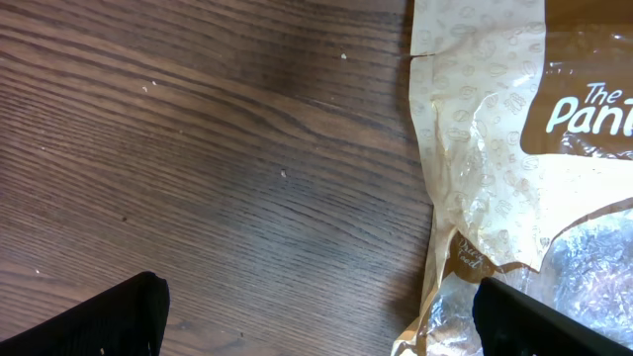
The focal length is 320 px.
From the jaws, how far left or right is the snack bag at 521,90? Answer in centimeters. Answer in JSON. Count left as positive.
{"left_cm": -7.2}
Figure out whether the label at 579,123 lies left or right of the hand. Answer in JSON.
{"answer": "right"}
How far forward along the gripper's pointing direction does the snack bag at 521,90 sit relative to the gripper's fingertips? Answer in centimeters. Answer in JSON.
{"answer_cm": 4.3}
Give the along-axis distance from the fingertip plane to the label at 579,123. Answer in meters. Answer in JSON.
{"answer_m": 0.041}
